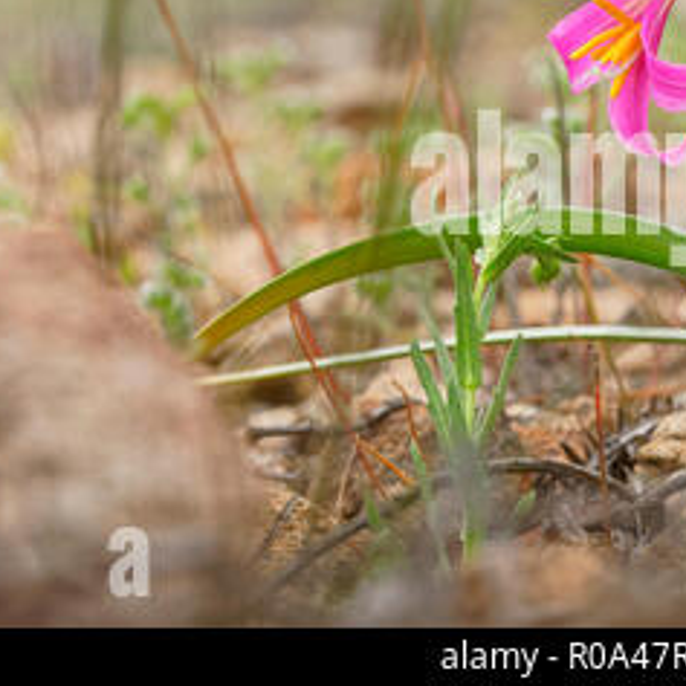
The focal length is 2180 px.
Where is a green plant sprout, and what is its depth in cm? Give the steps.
Location: (464, 395)
Opposite edges: (461, 241), (464, 560)
Apparent size = sqrt((464 - 461)**2 + (560 - 241)**2) = 319 px
Physical size ~ 5.6 cm
Distance = focal length * physical size / apparent size = 2180 * 5.6 / 319 = 38.3 cm
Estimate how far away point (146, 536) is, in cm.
34.3
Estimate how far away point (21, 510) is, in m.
0.343
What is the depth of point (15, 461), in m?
0.347
